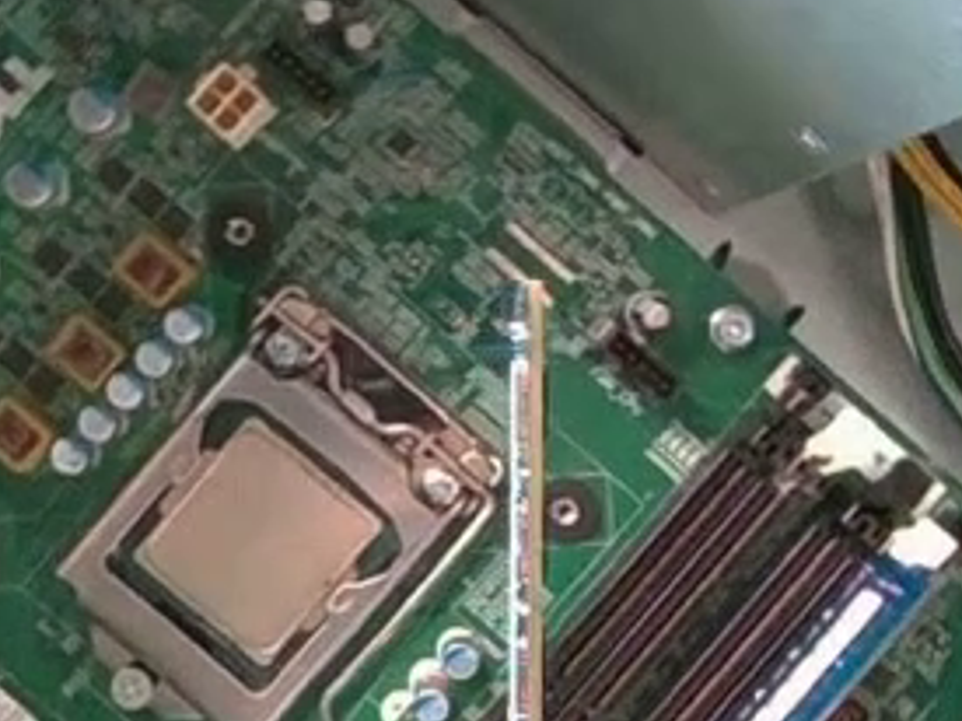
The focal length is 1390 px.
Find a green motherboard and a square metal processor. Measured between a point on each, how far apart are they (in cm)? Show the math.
Green motherboard: pixel (134, 134), depth ≈ 24.3 cm
Square metal processor: pixel (257, 582), depth ≈ 23.8 cm
Offset across the image ≈ 8.1 cm
Depth offset = 24.3 - 23.8 = 0.5 cm
Straight-line distance = sqrt(offset across the image^2 + depth offset^2) = sqrt(8.1^2 + 0.5^2) = 8.1 cm
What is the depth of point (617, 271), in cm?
24.5
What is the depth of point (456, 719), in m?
0.245
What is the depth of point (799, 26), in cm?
14.9
